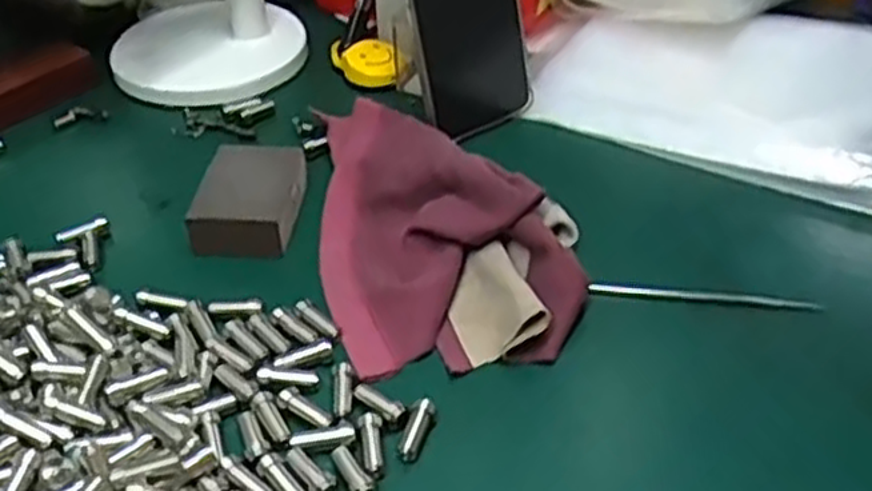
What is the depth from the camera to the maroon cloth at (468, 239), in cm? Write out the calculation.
Opposite edges: (368, 97), (368, 379)
True span across the line of sight ≈ 14.7 cm
Span in pixels = 379 − 97 = 282 px
Focal length ≈ 890 px
Depth = focal length × true span / span in pixels = 890 × 14.7 / 282 = 46.4 cm
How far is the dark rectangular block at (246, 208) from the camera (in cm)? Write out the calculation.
Opposite edges: (191, 202), (302, 202)
True span across the line of sight ≈ 6.0 cm
Span in pixels = 302 − 191 = 111 px
Depth = focal length × true span / span in pixels = 890 × 6.0 / 111 = 48.1 cm
